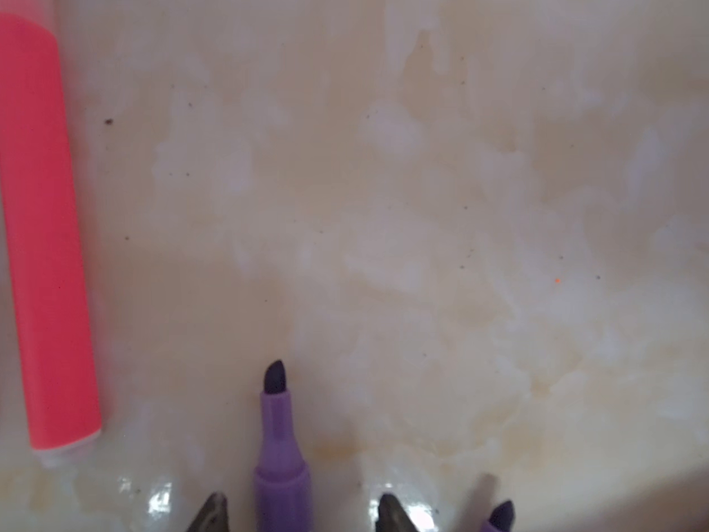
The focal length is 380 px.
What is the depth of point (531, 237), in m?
0.109
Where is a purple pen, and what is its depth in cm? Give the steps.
Location: (281, 475)
Opposite edges: (256, 502), (311, 498)
Apparent size = √((311 − 256)² + (502 − 498)²) = 55 px
Real size ≈ 1.4 cm
Depth = focal length × real size ÷ apparent size = 380 × 1.4 ÷ 55 = 9.7 cm
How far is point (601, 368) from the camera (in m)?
0.112
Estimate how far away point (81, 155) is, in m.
0.099
